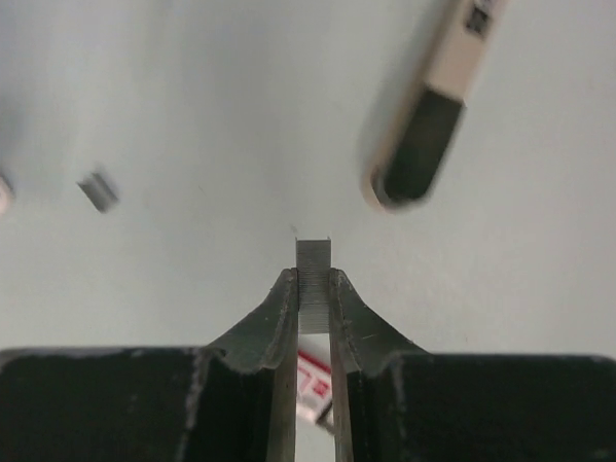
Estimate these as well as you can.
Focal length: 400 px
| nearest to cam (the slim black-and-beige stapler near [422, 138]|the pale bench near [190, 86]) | The slim black-and-beige stapler. |
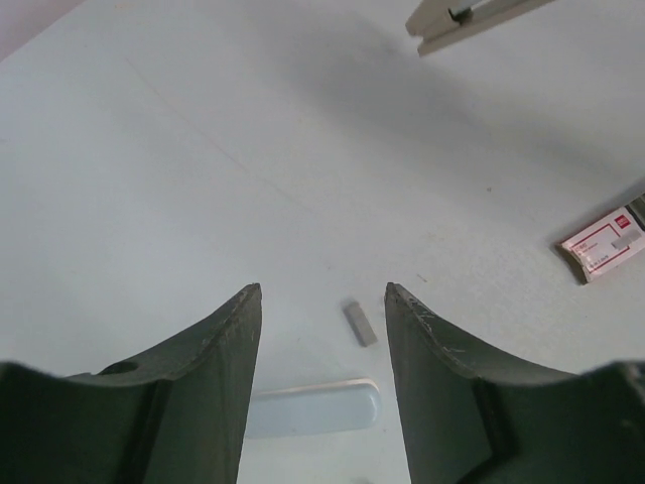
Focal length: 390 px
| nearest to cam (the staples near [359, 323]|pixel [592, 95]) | The staples near [359, 323]. |
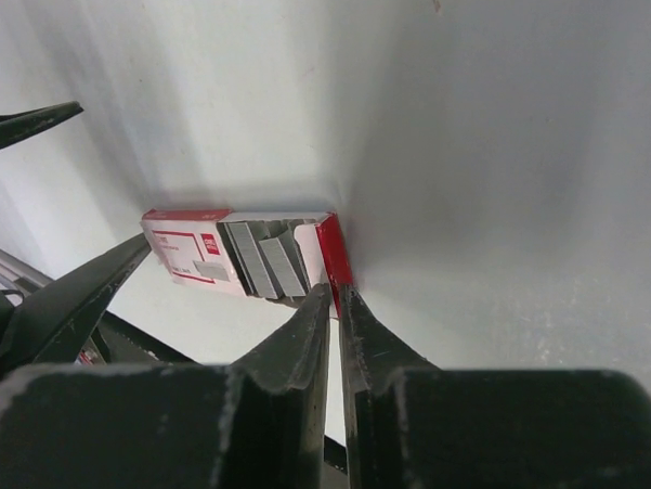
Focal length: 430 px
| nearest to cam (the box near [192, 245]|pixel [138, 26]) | Pixel [138, 26]. |
